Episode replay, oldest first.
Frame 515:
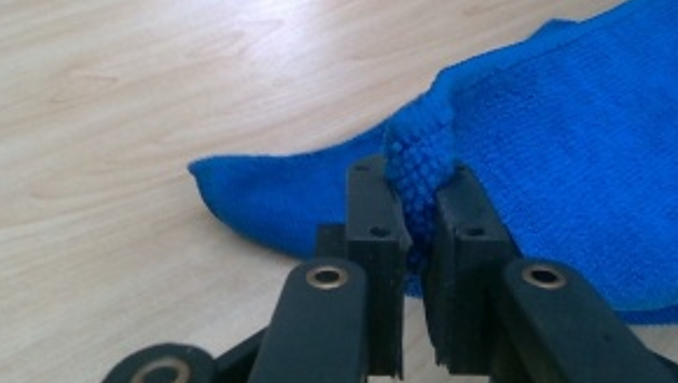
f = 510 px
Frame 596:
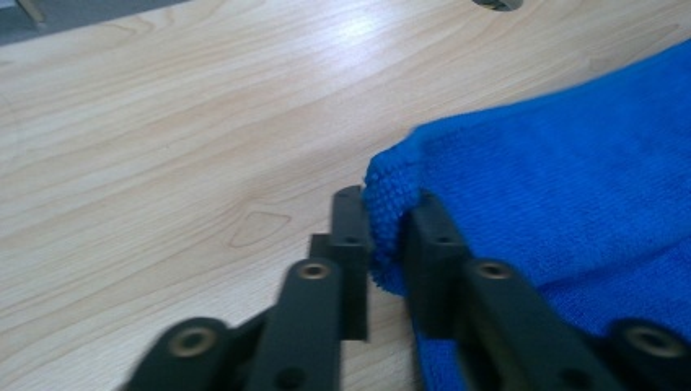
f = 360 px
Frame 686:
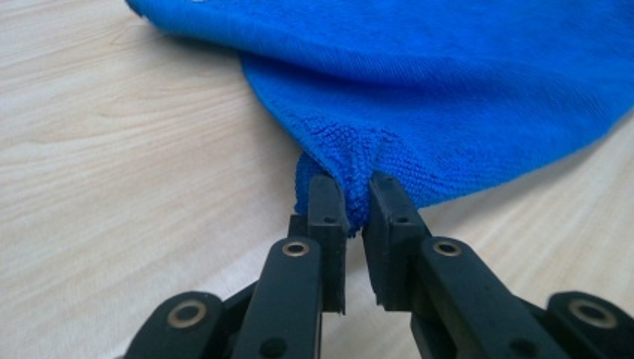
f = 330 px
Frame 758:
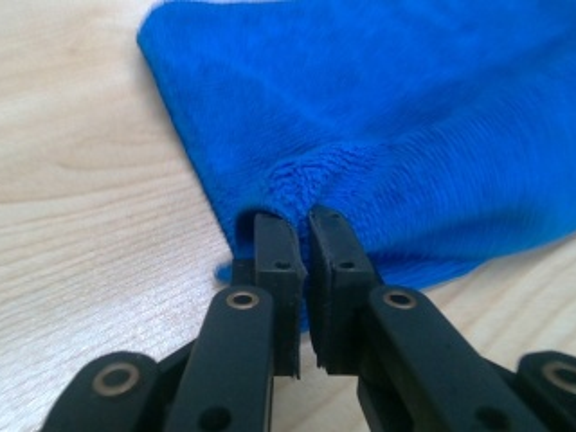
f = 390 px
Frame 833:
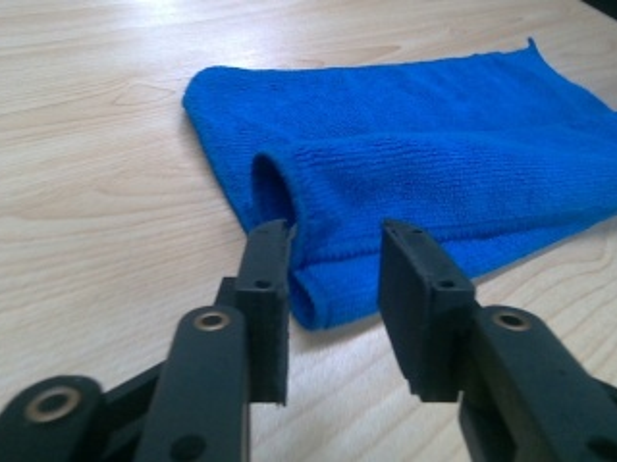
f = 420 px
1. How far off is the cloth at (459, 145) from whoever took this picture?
177 millimetres or so.
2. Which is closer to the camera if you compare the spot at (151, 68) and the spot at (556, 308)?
The spot at (556, 308) is closer to the camera.
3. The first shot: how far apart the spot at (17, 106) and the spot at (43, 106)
I get 11 millimetres.
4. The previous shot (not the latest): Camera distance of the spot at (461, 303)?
Approximately 140 millimetres.
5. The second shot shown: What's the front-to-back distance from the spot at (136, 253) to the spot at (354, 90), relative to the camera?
Around 59 millimetres, I think.
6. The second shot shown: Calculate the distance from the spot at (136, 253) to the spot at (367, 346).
It comes to 111 millimetres.
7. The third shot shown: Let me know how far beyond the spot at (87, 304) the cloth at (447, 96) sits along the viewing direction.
Estimated 57 millimetres.
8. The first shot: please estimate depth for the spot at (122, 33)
Looks like 279 millimetres.
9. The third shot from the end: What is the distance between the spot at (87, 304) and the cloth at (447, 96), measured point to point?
My estimate is 183 millimetres.
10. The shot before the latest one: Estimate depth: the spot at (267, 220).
Looks like 100 millimetres.
